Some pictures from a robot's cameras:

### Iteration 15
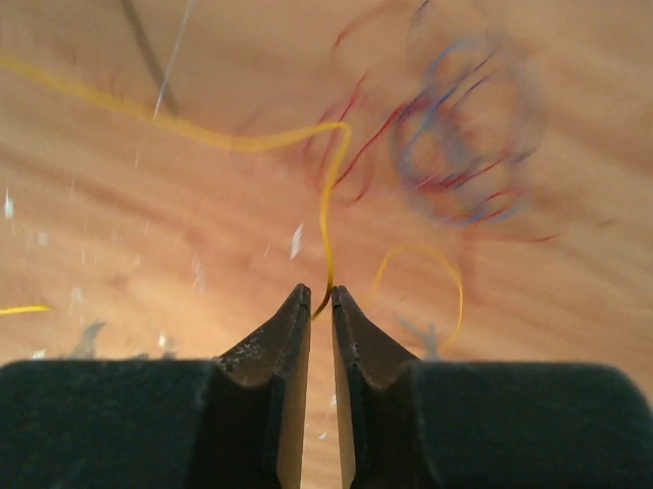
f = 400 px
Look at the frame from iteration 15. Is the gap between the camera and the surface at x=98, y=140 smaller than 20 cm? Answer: no

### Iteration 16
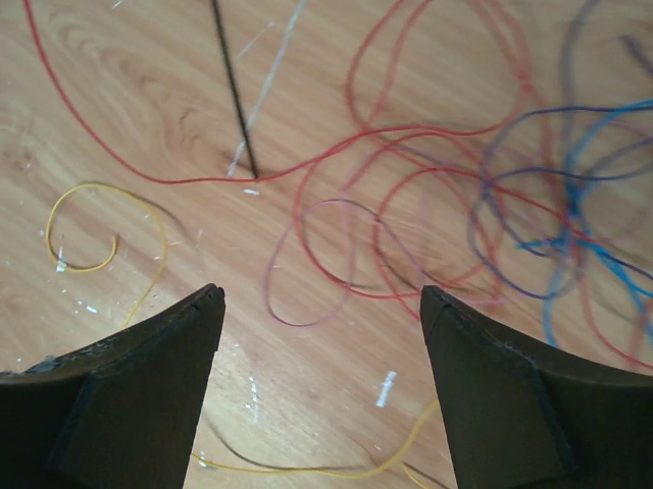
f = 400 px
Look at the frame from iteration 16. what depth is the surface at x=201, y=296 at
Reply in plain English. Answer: Depth: 13 cm.
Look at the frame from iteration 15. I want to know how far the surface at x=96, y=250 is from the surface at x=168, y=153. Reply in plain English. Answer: Roughly 11 cm in a straight line.

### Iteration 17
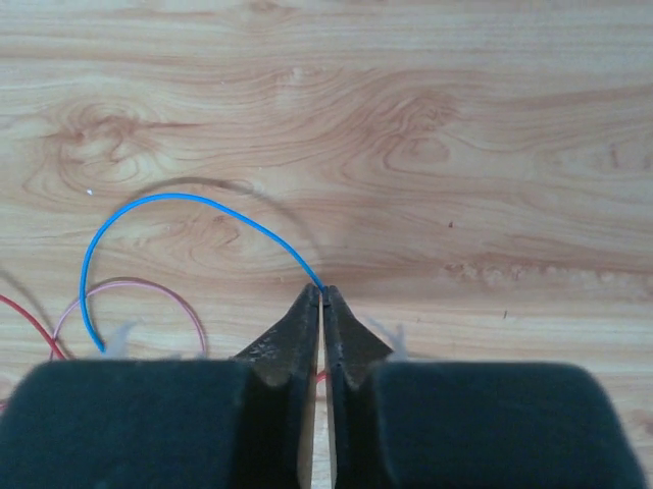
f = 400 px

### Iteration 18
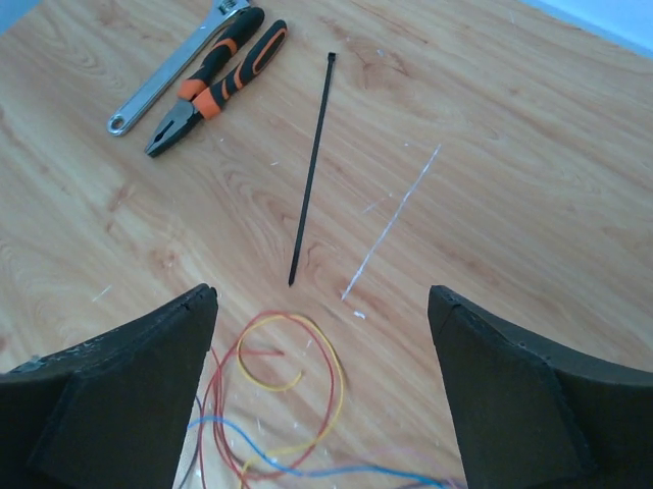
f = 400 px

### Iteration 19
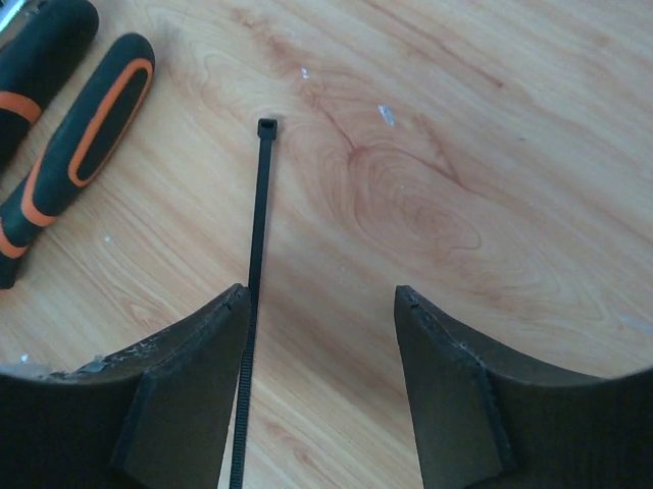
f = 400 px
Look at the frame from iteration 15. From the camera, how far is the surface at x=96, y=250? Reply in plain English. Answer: The depth is 35 cm.

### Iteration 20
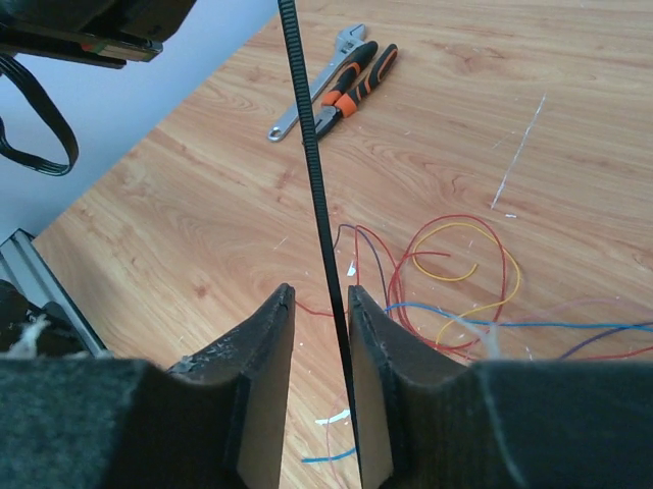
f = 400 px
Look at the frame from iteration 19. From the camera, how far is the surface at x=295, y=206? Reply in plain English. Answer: Roughly 16 cm from the viewpoint.
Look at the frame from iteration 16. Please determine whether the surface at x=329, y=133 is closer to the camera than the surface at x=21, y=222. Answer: yes
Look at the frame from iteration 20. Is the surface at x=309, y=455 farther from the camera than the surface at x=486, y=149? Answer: no
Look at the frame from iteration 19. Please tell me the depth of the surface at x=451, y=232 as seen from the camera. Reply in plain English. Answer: Close to 16 cm.
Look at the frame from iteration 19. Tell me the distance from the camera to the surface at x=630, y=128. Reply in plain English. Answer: Depth: 15 cm.
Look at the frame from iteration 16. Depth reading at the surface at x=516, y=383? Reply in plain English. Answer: Estimated at 8 cm.
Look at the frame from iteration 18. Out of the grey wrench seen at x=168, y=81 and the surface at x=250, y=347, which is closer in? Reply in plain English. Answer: The surface at x=250, y=347 is closer.
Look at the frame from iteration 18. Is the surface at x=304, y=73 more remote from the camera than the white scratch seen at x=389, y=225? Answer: yes
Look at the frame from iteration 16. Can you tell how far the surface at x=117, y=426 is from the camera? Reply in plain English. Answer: 7 cm or so.
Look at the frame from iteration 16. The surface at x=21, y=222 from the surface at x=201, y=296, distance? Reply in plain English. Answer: Estimated: 26 cm.
